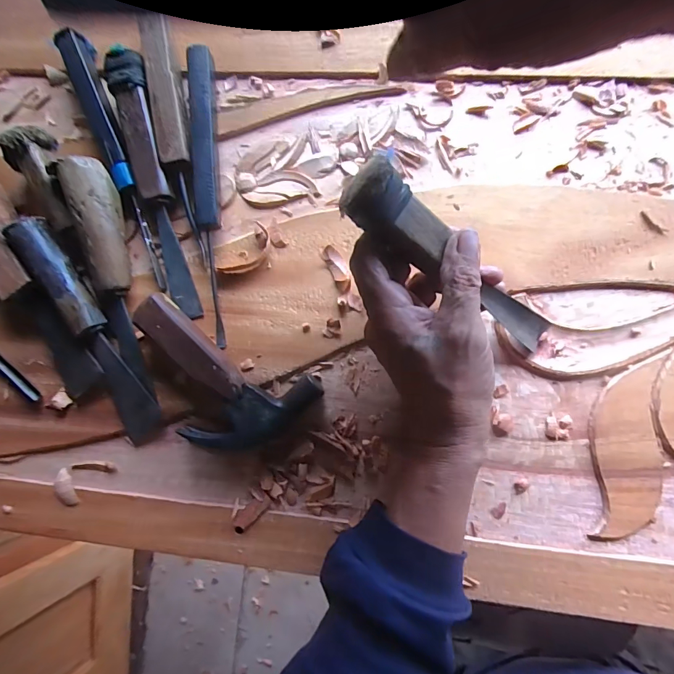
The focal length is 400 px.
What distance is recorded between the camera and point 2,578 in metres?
0.905

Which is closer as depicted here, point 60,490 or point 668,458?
point 668,458

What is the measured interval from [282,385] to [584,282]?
0.821ft

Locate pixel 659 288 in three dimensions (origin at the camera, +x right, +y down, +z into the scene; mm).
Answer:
(244, -37, 306)

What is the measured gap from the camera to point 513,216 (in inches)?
12.48

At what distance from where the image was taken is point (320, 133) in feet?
1.112

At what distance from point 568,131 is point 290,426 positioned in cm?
31.9

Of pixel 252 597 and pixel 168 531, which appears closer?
pixel 168 531

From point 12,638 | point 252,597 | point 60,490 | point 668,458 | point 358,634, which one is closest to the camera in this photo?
point 358,634

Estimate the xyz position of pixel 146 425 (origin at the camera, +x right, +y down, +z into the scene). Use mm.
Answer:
(-160, 75, 341)

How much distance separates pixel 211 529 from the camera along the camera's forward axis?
32.8 cm

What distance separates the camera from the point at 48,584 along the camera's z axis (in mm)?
972

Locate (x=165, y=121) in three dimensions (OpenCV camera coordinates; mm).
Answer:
(-138, -173, 326)

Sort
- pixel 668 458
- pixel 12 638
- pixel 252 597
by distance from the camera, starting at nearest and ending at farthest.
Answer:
1. pixel 668 458
2. pixel 12 638
3. pixel 252 597

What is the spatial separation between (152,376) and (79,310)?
0.076 metres

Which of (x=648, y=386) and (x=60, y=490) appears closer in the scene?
(x=648, y=386)

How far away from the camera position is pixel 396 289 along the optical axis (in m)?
0.258

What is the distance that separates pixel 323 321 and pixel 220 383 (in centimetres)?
9.4

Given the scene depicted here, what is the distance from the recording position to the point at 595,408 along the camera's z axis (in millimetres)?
307

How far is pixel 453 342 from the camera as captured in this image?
23.8 cm

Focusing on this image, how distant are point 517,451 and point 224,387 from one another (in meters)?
0.231

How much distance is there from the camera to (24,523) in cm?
34.0

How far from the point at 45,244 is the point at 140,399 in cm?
14.5
